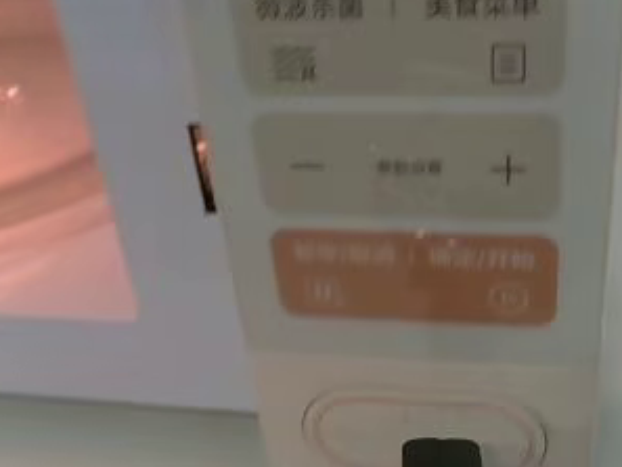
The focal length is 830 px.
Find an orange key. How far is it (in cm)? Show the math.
Position in the image: (415, 279)
Edges: (276, 271), (558, 282)
Apparent size = sqrt((558 - 276)^2 + (282 - 271)^2) = 282 px
Actual size ≈ 5.9 cm
Distance from the camera = focal length * actual size / apparent size = 830 * 5.9 / 282 = 17.4 cm
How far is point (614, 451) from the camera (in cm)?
24.1
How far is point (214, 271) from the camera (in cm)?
18.0
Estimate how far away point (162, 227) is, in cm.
17.6
